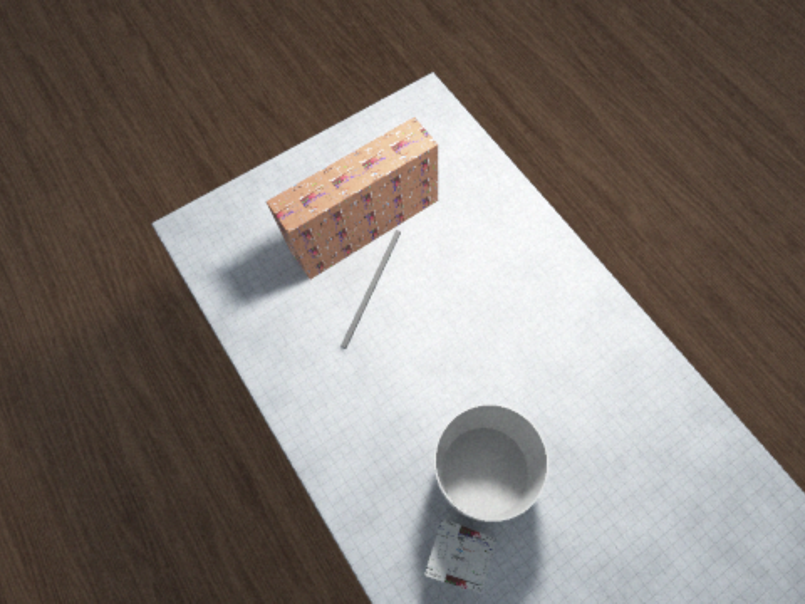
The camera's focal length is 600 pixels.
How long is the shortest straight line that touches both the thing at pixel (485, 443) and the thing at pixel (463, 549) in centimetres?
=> 1.3
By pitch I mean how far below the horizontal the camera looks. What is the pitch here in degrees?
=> 67
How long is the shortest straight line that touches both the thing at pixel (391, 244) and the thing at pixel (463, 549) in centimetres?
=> 28.0
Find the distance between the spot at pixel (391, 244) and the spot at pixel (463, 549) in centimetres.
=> 46.3
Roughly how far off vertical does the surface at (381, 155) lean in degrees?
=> 90
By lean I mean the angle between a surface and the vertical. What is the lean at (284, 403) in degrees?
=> 90
